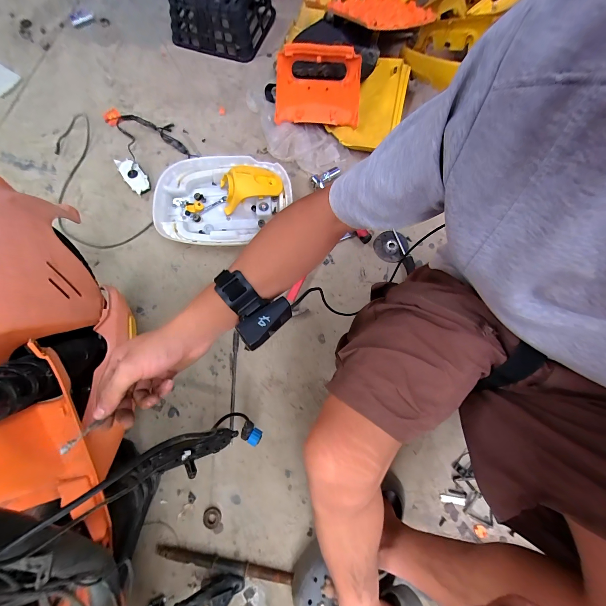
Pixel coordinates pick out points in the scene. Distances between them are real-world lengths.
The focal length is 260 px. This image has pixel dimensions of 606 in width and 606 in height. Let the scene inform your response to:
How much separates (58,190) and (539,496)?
120.5 cm

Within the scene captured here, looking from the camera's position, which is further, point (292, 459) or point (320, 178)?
point (320, 178)

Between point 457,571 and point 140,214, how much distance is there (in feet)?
3.134

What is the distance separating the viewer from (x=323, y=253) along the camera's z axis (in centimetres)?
33.1

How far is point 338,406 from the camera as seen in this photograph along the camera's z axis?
31.8cm

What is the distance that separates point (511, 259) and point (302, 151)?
0.716 m

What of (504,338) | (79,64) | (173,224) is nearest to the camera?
(504,338)

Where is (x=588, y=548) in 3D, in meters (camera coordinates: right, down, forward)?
(0.285, 0.245, 0.261)

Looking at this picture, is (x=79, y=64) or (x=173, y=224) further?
(x=79, y=64)

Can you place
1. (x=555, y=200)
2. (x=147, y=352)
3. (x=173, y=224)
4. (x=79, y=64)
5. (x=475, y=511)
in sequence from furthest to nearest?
1. (x=79, y=64)
2. (x=173, y=224)
3. (x=475, y=511)
4. (x=147, y=352)
5. (x=555, y=200)

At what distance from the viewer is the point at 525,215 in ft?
0.632

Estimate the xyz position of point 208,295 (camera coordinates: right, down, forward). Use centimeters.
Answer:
(-11.0, -0.8, 30.3)

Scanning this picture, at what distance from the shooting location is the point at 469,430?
1.367 feet

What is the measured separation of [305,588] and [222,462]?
10.14 inches

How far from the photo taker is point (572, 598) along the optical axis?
0.829 feet

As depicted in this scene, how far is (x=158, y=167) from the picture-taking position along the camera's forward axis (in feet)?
2.530

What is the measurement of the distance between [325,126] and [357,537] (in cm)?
94.8

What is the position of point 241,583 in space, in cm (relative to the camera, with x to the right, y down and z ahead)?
(-11.6, 53.3, 49.7)

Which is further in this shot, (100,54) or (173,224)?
(100,54)

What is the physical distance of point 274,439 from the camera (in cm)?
56.5

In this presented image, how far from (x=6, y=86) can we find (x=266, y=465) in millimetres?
1401

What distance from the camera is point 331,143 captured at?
79.1 cm

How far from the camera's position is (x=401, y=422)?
1.000 ft
